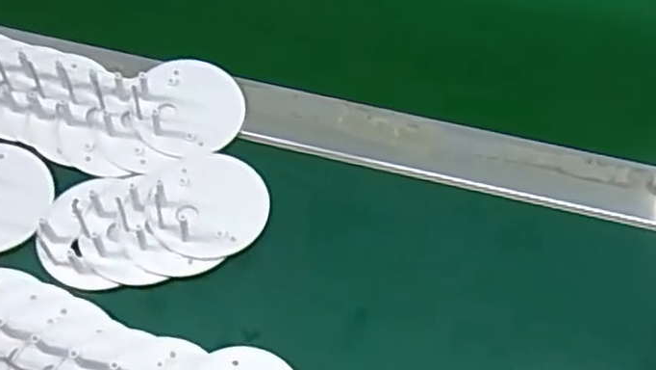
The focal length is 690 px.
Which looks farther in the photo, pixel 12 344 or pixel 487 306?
pixel 487 306

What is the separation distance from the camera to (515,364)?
0.36 m

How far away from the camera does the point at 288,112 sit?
41.0 cm

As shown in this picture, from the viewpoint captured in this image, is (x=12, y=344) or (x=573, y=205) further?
(x=573, y=205)

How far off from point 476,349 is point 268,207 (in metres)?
0.13

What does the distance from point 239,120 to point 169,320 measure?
12.1cm

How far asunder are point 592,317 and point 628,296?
2.2cm

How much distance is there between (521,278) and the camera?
1.225 feet

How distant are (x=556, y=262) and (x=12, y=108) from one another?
12.26 inches

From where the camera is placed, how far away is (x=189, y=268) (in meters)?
0.36

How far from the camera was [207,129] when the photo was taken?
0.40 m

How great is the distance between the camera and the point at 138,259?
355 millimetres

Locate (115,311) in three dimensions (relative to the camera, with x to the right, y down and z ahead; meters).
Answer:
(-0.103, 0.061, 0.346)

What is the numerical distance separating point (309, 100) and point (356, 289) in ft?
0.39

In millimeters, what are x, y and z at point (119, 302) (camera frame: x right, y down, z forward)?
(-102, 58, 350)

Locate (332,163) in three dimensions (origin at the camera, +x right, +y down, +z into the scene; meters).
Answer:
(0.003, -0.012, 0.390)

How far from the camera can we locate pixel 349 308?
0.36 metres

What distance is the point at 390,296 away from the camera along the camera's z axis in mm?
369

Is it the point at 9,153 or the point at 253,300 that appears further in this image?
the point at 9,153

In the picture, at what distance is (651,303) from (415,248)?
0.12 metres

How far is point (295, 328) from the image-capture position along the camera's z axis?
352 millimetres
